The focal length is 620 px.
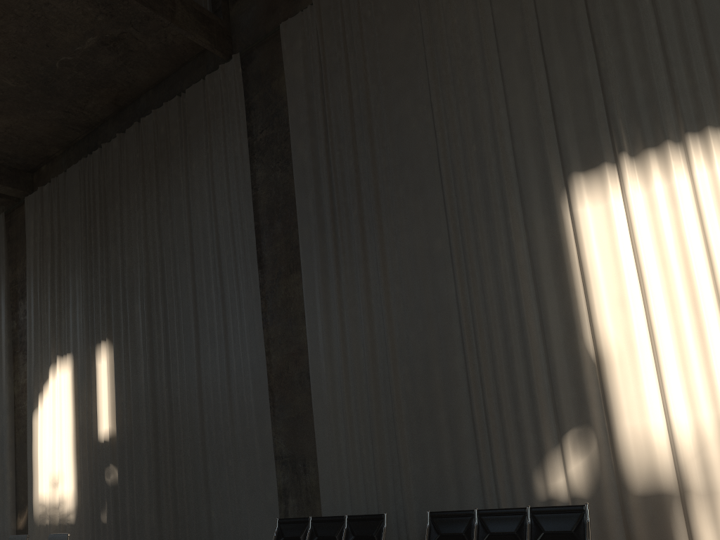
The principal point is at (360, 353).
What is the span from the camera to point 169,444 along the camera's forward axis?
1106 cm

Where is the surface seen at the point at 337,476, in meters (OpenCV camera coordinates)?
(-0.32, 1.74, 8.75)

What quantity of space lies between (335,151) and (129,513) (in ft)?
24.9

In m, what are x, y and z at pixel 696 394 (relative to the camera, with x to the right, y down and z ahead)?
(3.36, 0.41, 6.17)

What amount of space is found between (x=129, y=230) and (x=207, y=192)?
2.42m

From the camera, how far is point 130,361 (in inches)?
470

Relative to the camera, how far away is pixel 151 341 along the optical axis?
11.6 m

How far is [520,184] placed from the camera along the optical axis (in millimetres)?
7452

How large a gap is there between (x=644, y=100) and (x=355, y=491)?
590 cm

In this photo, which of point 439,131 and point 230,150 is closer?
point 439,131

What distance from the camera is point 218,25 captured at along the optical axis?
11.0m

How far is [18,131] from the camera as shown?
13.6 metres

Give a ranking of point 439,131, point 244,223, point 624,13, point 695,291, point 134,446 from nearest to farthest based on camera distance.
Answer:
point 695,291 < point 624,13 < point 439,131 < point 244,223 < point 134,446

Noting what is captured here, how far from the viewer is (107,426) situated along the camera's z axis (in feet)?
40.4

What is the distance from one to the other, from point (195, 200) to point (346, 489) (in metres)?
6.00

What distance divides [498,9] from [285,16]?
418 centimetres

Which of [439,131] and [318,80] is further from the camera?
[318,80]

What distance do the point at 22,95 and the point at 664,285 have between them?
40.6 feet

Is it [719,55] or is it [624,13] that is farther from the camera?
[624,13]

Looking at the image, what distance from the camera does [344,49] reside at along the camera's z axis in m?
9.29

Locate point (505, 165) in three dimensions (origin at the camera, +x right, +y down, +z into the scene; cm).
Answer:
(178, -231, 759)

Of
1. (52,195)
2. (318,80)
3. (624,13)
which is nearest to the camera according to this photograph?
(624,13)

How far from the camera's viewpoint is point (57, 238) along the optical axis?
1402cm
